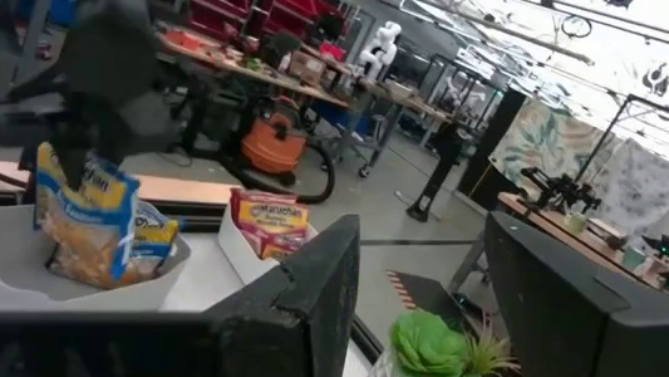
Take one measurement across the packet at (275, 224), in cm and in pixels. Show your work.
Actual size ≈ 12.2 cm
Edges: (235, 224), (306, 224)
Size in the image = 306 − 235 = 71 px
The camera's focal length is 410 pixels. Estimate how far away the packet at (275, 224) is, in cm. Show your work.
Depth = focal length × actual size / size in the image = 410 × 12.2 / 71 = 70.5 cm
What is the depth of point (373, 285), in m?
2.503
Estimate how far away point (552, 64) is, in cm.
493.4
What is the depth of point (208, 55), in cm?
279.6
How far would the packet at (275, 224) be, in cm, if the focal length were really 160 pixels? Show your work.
Depth = focal length × actual size / size in the image = 160 × 12.2 / 71 = 27.5 cm
